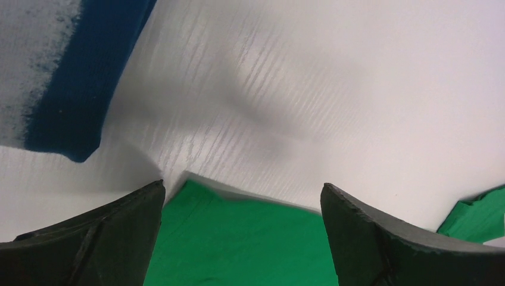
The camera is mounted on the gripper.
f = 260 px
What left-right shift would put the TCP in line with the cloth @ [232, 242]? 0.4 inches to the left
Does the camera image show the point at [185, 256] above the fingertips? no
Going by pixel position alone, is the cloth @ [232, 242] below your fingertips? yes
